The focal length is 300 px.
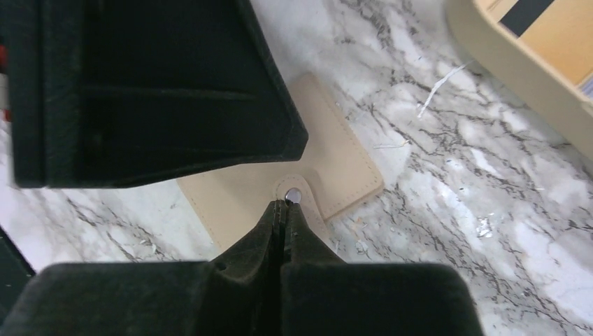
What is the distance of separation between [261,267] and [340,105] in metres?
0.13

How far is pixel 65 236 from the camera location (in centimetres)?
22.8

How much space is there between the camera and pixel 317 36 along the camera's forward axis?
0.584 ft

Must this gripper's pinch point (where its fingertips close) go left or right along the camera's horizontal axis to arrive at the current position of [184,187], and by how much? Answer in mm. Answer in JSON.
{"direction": "left", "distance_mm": 68}

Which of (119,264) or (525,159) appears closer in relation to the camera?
(119,264)

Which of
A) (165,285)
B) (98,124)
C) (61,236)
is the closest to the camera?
(165,285)

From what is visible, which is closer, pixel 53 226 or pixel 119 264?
pixel 119 264

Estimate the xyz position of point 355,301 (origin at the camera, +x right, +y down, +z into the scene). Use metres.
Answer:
(0.006, 0.013, 0.031)

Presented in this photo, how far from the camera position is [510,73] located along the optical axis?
0.462 feet

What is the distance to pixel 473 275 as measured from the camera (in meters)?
0.17

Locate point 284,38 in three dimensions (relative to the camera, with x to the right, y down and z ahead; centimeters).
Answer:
(-0.8, -7.9, 18.2)

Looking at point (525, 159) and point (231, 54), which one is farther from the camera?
point (525, 159)

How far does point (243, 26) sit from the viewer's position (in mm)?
81

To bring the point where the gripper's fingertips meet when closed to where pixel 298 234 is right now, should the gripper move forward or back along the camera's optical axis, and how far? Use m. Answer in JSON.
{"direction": "back", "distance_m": 0.050}

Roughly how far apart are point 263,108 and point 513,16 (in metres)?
0.14

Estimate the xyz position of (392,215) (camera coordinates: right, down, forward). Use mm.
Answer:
(55, 27, 178)

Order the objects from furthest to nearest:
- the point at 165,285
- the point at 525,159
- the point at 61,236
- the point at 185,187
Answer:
the point at 61,236 → the point at 185,187 → the point at 525,159 → the point at 165,285

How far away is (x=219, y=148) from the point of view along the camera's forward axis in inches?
3.86

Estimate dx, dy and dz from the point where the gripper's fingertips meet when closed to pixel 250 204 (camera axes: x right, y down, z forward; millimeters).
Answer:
(-24, 2, 36)

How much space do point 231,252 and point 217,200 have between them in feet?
0.36

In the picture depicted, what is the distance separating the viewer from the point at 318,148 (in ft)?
0.58

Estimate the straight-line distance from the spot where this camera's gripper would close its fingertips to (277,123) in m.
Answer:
0.06

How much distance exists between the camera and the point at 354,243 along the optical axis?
0.604ft

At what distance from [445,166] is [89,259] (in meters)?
0.26

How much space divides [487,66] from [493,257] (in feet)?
0.34

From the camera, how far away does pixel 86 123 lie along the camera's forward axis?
0.219ft

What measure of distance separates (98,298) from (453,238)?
18.1 centimetres
